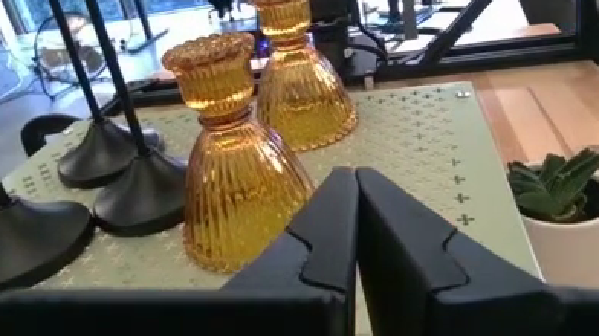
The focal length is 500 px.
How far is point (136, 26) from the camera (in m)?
5.206
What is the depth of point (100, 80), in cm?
407.6
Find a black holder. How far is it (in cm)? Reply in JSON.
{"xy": [11, 255], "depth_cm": 23.9}
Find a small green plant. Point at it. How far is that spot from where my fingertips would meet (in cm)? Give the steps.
Where the fingertips would meet: at (357, 193), depth ≈ 11.0 cm
Small green plant: at (547, 187), depth ≈ 32.5 cm
Forward = object depth − fingertip depth = 32.5 − 11.0 = 21.5 cm
Right of the fingertips ≈ 14.6 cm
Down from the fingertips ≈ 3.4 cm
Total distance = √(forward² + right² + down²) = √(21.5² + 14.6² + 3.4²) = 26.2 cm
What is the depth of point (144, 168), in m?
0.279
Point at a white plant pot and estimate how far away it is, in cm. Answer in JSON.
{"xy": [578, 246], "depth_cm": 30.9}
